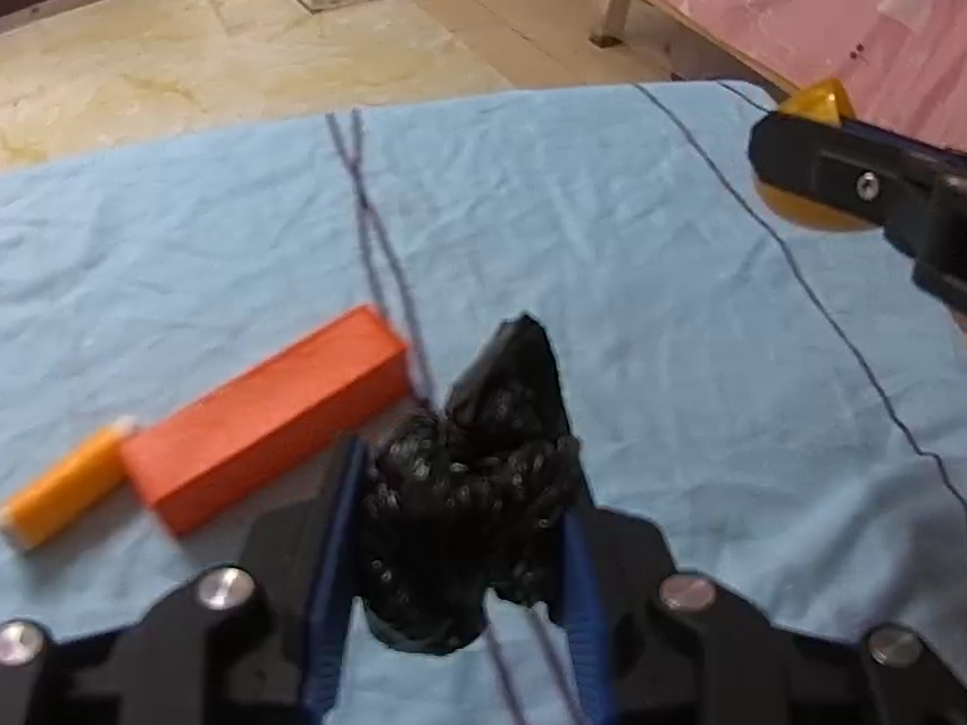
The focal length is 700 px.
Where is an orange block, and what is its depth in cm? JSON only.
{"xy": [206, 458], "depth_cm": 18.1}
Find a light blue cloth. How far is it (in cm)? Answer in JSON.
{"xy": [813, 438], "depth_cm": 21.9}
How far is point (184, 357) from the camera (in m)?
0.233
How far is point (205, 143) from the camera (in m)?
0.313
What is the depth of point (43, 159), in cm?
153.9
